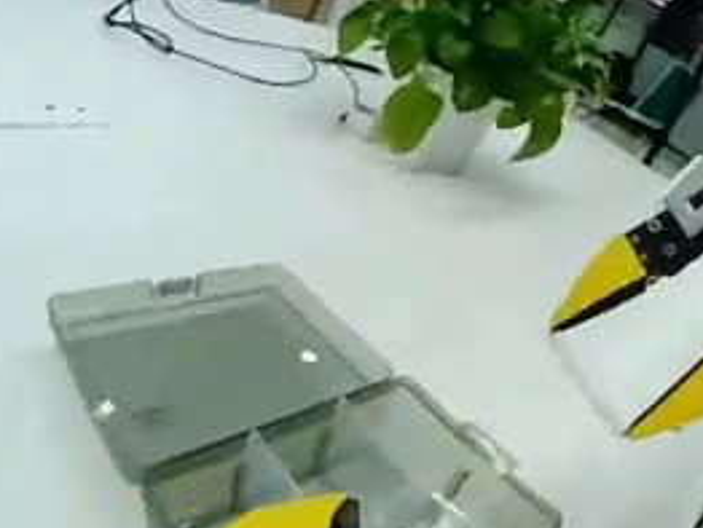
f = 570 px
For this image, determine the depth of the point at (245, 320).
324 mm
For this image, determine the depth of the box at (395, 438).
300 mm
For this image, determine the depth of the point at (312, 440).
269 mm
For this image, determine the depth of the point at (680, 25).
1696 mm
